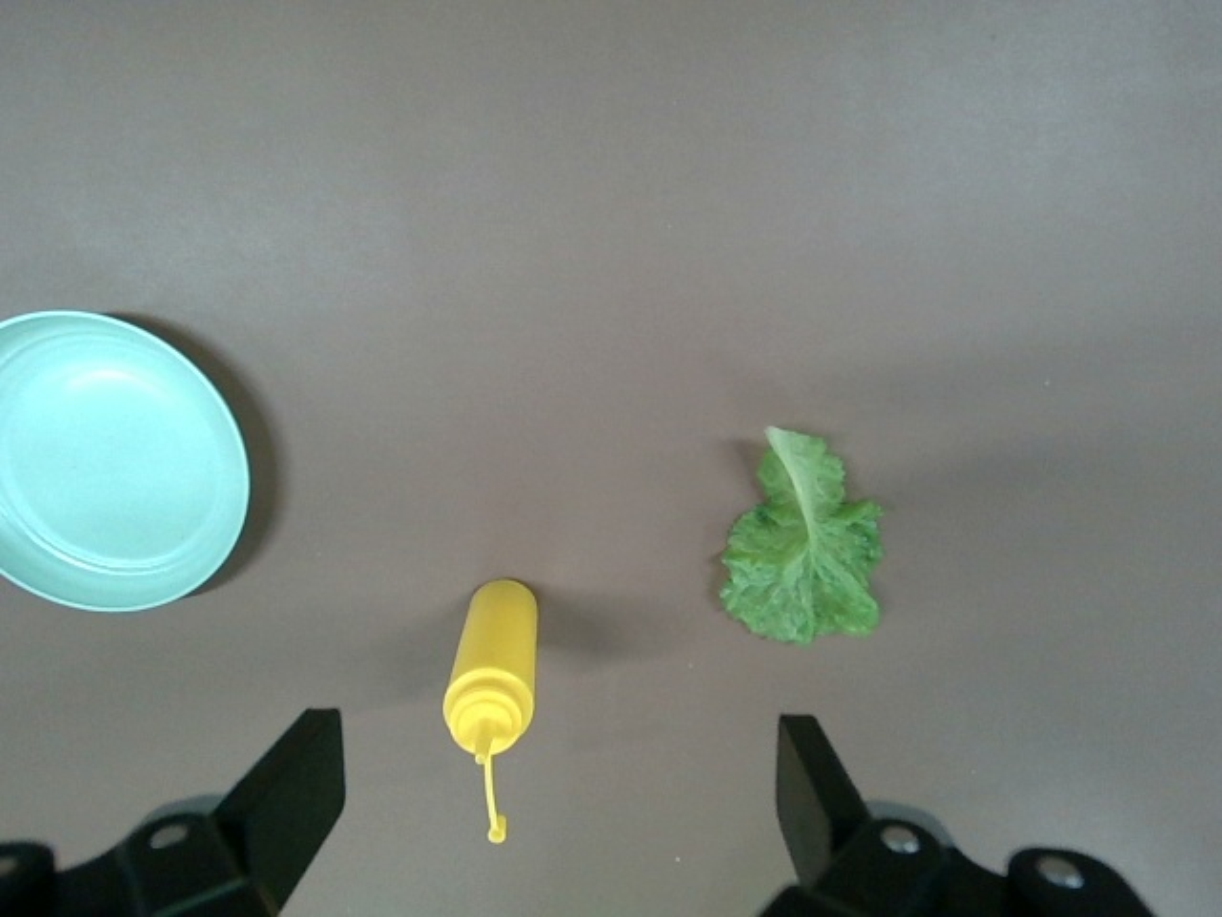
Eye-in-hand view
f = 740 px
### If the leaf located at 799,558 were mistakenly moved to exactly where the yellow squeeze bottle located at 489,696 is, would it shift to the right or left?
Left

### Suppose a haze effect is added that grows stronger toward the bottom of the picture; which of the leaf located at 799,558 or the yellow squeeze bottle located at 489,696 looks hazier?
The yellow squeeze bottle

### Which vertical edge of the picture, left or right, is furthest from the leaf located at 799,558?
Left

